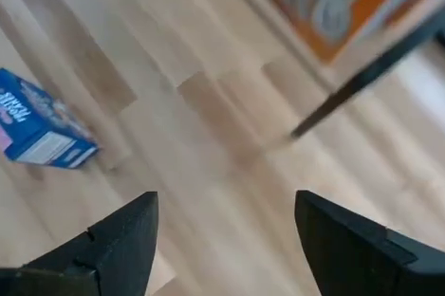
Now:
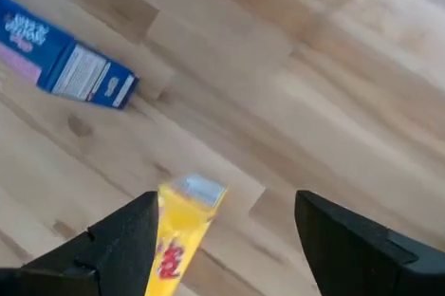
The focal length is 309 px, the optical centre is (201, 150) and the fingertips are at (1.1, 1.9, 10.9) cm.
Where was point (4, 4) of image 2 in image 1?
[2, 78]
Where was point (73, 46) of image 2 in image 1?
[46, 131]
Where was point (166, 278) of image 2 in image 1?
out of view
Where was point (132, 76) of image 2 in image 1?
[94, 147]
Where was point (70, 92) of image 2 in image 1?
[32, 160]
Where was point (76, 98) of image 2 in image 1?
[36, 163]
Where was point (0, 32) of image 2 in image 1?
out of view
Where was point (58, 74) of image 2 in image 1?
[25, 149]
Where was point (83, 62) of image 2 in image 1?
[51, 141]
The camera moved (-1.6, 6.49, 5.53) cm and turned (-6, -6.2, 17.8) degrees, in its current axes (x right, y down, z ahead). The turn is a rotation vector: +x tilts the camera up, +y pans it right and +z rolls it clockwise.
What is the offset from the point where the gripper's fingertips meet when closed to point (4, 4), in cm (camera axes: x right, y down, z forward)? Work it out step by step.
Match in image 1: (2, 78)
Lens distortion: small
Corrected for the turn = (2, 78) rotated by (6, 6.2, -17.8) degrees = (26, 107)
Shift in y = 107 - 4 = 103 px
Pixels from centre = 107 - 150 = -43 px
Depth = (focal length × move down - pixels from centre × move ahead) / shift = (309 × 6.49 - (-43) × 5.53) / 103 = (2005.41 - (-237.79)) / 103 = 2243.2 / 103 = 21.8 cm
Right of the camera ≈ -14.1 cm
Down from the camera ≈ -10.4 cm
From the fingertips = (right, down, depth) - fingertips = (-14.1, -10.4, 21.8) - (1.1, 1.9, 10.9) = (-15.2, -12.3, 10.9) cm
If I closed now, would that point be between the fingertips? no
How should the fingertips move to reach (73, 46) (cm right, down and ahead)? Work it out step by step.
Match in image 1: (46, 131)
Lens distortion: small
Corrected for the turn = (46, 131) rotated by (6, 6.2, -17.8) degrees = (82, 142)
Shift in y = 142 - 46 = 96 px
Pixels from centre = 142 - 150 = -8 px
Depth = (focal length × move down - pixels from centre × move ahead) / shift = (309 × 6.49 - (-8) × 5.53) / 96 = (2005.41 - (-44.24)) / 96 = 2049.65 / 96 = 21.4 cm
Right of the camera = (x - centre x) × depth / focal length = (73 - 201) × 21.4 / 309 = -8.9 cm
Down from the camera = (y - centre y) × depth / focal length = (46 - 150) × 21.4 / 309 = -7.2 cm
From the fingertips = (right, down, depth) - fingertips = (-8.9, -7.2, 21.4) - (1.1, 1.9, 10.9) = (-10.0, -9.1, 10.5) cm
If I closed now, would that point be between the fingertips? no
